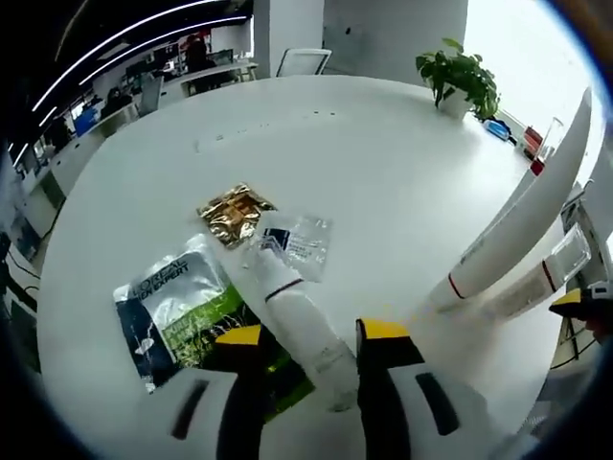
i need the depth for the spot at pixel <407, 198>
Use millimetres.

About 215 millimetres

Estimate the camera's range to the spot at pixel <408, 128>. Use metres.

About 0.36 metres

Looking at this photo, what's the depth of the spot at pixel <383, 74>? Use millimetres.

About 1979 millimetres

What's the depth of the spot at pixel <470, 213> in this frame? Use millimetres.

About 209 millimetres

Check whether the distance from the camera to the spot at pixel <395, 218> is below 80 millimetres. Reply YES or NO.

NO

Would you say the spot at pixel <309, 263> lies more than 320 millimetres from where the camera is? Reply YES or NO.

NO

